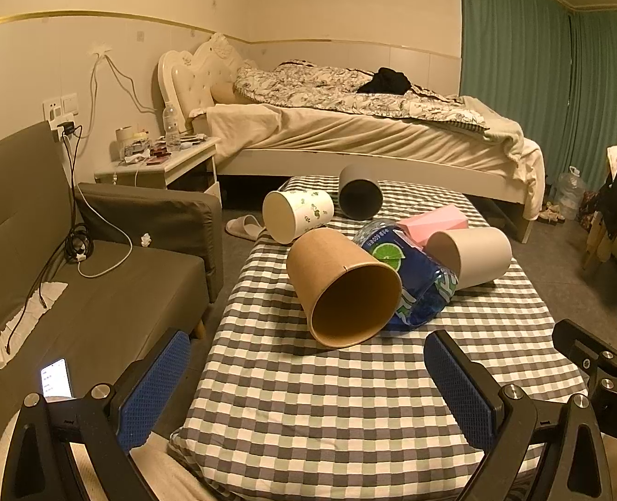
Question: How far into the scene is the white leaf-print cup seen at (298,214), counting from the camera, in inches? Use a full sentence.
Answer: The z-distance from the camera to the white leaf-print cup seen at (298,214) is 13.9 in.

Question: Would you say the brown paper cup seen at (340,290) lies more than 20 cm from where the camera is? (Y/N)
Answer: Y

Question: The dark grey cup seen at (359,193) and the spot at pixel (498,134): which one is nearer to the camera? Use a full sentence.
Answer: Of the dark grey cup seen at (359,193) and the spot at pixel (498,134), the shallower in depth is the dark grey cup seen at (359,193).

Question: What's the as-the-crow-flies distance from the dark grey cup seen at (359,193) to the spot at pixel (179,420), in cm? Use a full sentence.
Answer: The segment joining the dark grey cup seen at (359,193) and the spot at pixel (179,420) has a length of 69.4 cm.

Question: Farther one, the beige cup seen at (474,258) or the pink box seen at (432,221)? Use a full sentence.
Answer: In this photo, of the beige cup seen at (474,258) and the pink box seen at (432,221), the more distant one is the pink box.

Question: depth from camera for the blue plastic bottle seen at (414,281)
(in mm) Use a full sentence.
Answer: Seen from the camera, the blue plastic bottle seen at (414,281) lies at a depth of 239 mm.

